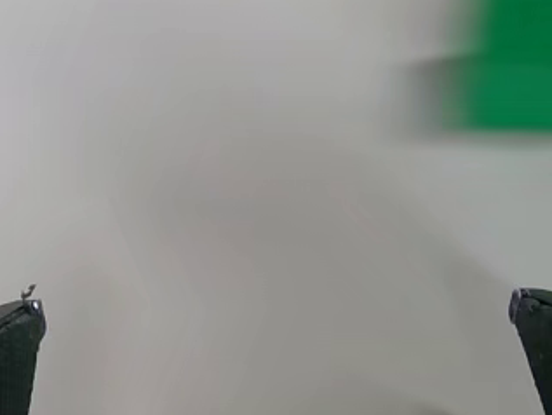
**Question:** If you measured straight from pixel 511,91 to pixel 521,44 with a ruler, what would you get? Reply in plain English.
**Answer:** Pixel 521,44 lies at a distance from pixel 511,91 of about 11 mm.

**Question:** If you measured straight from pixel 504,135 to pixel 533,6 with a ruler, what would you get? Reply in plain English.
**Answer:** Pixel 533,6 lies at a distance from pixel 504,135 of about 29 mm.

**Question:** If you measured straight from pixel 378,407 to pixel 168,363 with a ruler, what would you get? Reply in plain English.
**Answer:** Pixel 168,363 lies at a distance from pixel 378,407 of about 39 mm.

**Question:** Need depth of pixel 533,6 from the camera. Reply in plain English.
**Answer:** Seen from the camera, pixel 533,6 lies at a depth of 148 mm.

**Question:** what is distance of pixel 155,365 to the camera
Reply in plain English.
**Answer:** In camera coordinates, pixel 155,365 has a depth of 124 mm.

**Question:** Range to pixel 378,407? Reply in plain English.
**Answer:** Measured from the camera, pixel 378,407 is 116 mm away.

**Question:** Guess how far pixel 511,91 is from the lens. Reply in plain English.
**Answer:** Pixel 511,91 lies at roughly 160 mm from the camera.

